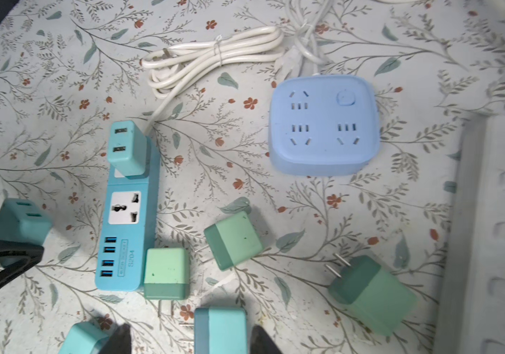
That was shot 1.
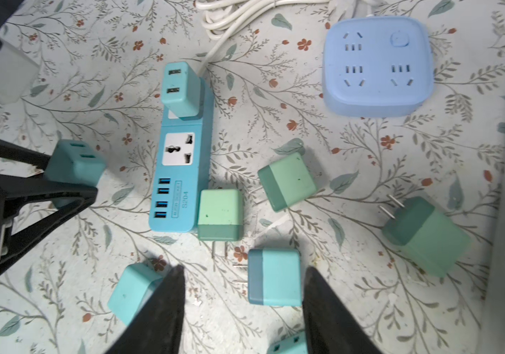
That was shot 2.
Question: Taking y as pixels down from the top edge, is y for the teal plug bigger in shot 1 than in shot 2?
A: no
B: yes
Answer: B

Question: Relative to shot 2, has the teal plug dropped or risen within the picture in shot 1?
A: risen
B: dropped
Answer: B

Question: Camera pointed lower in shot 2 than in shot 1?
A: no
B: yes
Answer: B

